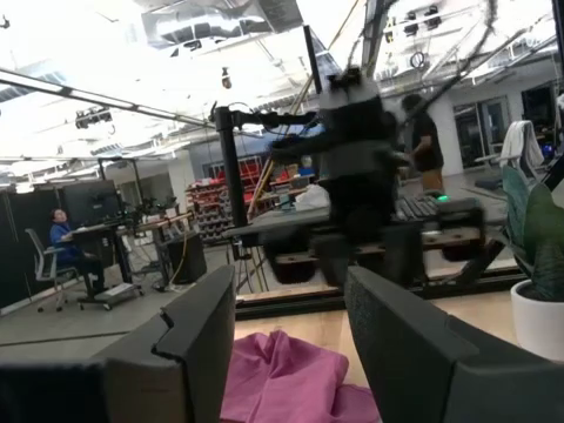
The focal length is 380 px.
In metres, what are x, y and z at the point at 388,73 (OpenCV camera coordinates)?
(1.249, -1.632, 4.587)

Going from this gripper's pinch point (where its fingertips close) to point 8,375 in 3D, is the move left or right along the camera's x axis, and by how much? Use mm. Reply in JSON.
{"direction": "left", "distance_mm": 29}

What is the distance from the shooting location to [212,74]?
4.642 meters

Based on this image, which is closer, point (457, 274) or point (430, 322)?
point (430, 322)

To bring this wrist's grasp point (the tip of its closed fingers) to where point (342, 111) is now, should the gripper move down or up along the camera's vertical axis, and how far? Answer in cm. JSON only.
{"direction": "up", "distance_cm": 9.7}

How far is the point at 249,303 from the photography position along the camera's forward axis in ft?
2.823

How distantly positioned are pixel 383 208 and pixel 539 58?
5.204m

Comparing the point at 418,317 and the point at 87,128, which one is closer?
the point at 418,317

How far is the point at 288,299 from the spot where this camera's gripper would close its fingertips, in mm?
745

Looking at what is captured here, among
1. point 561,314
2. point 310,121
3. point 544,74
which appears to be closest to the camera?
point 561,314

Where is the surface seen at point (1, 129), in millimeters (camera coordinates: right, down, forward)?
(-3341, -976, 4295)

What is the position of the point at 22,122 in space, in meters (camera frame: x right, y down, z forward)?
(-3.170, -1.088, 4.430)

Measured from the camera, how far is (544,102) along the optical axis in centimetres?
444.5

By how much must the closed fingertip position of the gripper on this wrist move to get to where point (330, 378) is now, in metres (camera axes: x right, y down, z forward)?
(0.054, 0.179, 0.343)

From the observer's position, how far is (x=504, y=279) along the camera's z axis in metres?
0.703

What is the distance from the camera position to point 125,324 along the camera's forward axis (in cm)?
312.4

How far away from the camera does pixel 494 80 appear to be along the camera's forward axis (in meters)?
4.435

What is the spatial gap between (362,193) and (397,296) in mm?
218

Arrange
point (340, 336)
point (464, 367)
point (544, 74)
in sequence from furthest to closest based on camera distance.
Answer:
point (544, 74), point (340, 336), point (464, 367)

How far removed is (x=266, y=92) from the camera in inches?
185.69

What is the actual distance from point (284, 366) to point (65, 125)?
17.015ft

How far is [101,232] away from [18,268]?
1.093 m

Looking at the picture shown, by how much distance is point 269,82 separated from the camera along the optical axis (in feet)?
15.413

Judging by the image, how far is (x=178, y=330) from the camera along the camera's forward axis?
0.218ft

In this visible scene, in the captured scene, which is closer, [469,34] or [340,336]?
[340,336]

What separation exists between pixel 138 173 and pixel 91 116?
3.010 feet

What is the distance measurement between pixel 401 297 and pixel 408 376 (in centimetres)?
1.8
